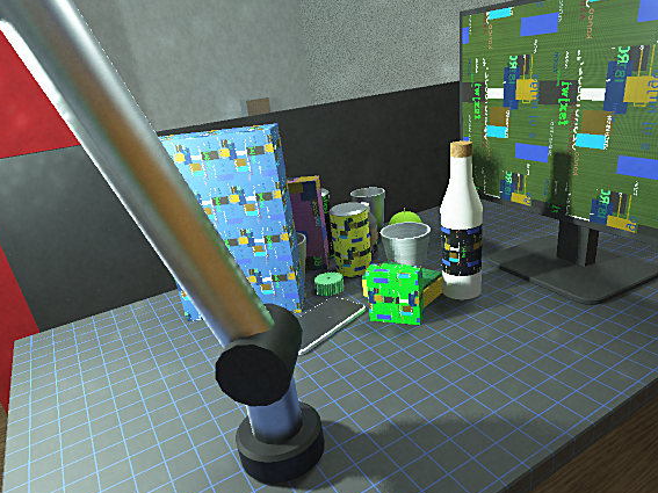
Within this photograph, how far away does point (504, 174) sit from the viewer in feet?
2.762

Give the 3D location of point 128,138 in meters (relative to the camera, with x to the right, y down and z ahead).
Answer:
(-0.142, -0.075, 0.344)

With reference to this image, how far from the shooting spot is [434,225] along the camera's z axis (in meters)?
1.038

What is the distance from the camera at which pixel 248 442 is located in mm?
438

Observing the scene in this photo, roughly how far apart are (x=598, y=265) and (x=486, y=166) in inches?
10.37

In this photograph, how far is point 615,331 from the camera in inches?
23.10

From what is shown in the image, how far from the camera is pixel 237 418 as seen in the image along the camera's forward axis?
524mm

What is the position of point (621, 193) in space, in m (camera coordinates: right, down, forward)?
(0.409, -0.073, 0.650)

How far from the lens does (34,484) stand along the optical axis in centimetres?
47.0

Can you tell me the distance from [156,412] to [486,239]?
67.4cm

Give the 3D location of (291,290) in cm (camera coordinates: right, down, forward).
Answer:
(-5.7, 7.0, 72.5)

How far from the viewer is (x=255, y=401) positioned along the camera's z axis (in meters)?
0.401

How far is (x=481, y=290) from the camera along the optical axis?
0.728 metres

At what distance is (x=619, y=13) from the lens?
602 mm
